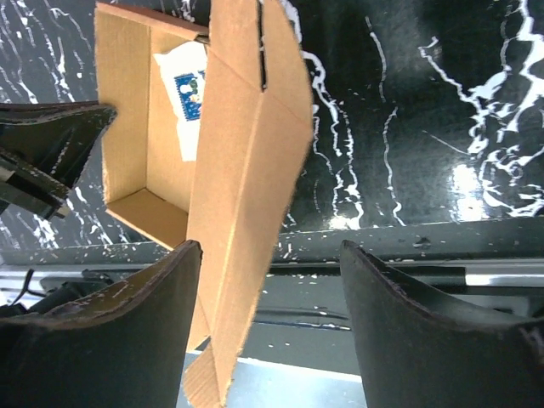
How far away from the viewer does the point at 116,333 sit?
2.70 inches

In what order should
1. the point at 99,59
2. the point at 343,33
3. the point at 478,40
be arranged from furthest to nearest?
1. the point at 99,59
2. the point at 343,33
3. the point at 478,40

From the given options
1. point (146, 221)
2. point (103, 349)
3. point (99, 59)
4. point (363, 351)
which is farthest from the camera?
point (146, 221)

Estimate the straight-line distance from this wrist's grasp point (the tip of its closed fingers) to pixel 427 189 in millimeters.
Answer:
145

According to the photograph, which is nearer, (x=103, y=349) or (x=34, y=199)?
(x=103, y=349)

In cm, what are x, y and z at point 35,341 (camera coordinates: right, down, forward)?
(-3.3, 1.8, 4.6)

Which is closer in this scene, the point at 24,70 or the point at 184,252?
the point at 184,252

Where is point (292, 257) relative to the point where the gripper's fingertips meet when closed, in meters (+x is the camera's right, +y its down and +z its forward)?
(0.019, 0.031, 0.188)

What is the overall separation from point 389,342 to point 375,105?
0.182m

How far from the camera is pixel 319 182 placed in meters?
0.272

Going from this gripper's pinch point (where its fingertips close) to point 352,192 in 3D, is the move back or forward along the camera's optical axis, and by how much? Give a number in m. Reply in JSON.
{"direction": "forward", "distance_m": 0.114}

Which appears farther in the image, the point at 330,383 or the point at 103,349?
the point at 330,383

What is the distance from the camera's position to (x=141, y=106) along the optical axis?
0.310m

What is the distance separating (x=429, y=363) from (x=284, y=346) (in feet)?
1.054

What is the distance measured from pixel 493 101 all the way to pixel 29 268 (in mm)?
712

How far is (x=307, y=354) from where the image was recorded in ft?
1.153

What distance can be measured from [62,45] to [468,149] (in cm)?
38.4

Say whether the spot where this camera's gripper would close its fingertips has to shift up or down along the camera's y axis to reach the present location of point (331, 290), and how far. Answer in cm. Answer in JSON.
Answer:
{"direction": "down", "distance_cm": 5.8}

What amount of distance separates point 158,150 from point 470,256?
296 mm

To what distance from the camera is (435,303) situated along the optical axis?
3.12 inches

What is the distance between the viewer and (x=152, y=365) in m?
0.089

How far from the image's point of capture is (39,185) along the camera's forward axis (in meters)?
0.240

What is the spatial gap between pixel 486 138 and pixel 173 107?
245mm

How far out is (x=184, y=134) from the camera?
30.4cm

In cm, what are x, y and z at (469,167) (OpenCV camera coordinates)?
(12.9, -2.6, 22.0)

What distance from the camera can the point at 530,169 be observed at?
205 mm

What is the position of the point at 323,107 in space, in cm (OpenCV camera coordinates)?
(3.5, -7.4, 24.6)
